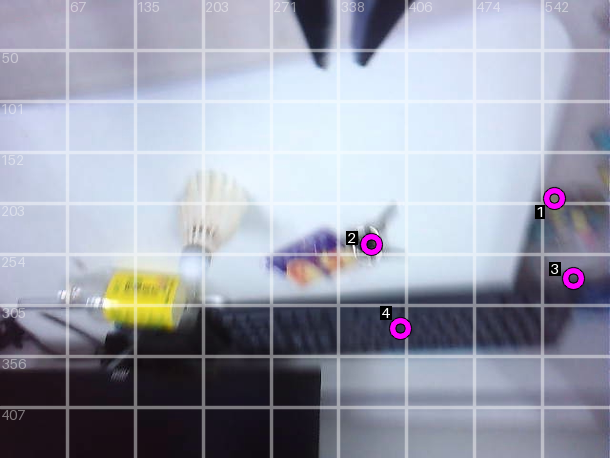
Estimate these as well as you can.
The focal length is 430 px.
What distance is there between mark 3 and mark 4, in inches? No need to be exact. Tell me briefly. Straight-line distance, mark 3 to mark 4: 8in.
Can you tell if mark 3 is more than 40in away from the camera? Nope.
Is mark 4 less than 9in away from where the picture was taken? Nope.
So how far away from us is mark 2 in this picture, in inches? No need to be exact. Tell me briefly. The depth at mark 2 is 19in.
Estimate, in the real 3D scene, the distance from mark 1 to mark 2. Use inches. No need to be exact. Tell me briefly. distance from mark 1 to mark 2 is roughly 8in
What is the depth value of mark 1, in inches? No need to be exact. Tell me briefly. The image puts mark 1 at a depth of 19in.
